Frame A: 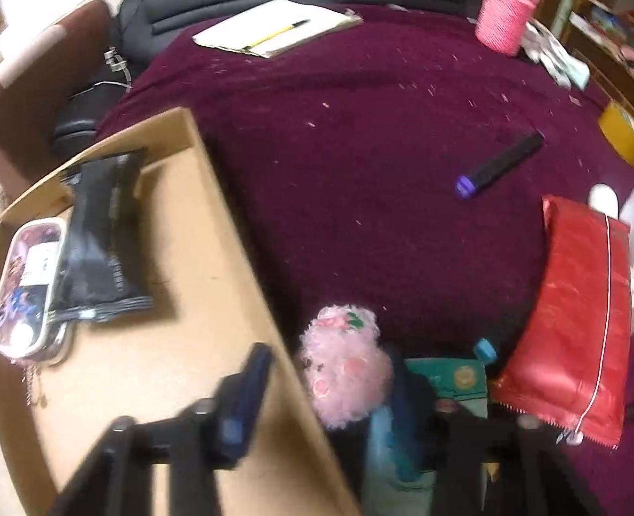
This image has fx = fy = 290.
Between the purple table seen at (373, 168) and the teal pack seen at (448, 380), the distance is 0.14 metres.
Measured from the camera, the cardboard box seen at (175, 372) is 0.13 metres away.
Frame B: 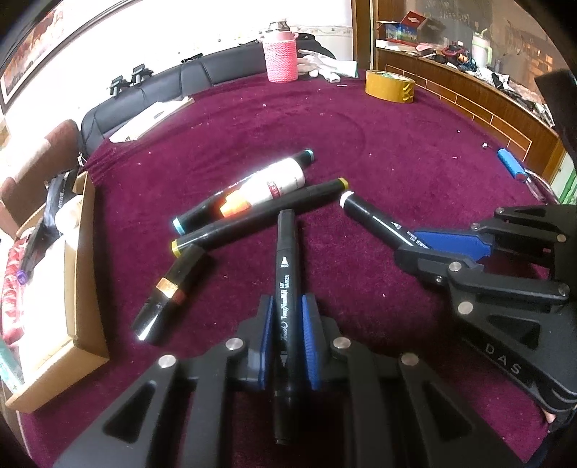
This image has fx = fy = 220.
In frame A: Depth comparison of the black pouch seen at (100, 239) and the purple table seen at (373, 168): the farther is the purple table.
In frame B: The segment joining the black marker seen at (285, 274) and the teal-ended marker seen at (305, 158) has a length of 0.13 metres.
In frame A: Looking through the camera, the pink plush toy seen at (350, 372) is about 0.11 metres away.
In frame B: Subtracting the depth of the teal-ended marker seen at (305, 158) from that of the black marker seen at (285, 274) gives -0.08 metres.
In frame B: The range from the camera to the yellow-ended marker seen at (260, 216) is 0.16 metres.
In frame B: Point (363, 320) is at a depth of 0.12 metres.
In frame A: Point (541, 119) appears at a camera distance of 0.23 metres.
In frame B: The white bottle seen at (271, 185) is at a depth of 0.16 metres.
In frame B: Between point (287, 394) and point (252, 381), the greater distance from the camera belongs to point (287, 394).
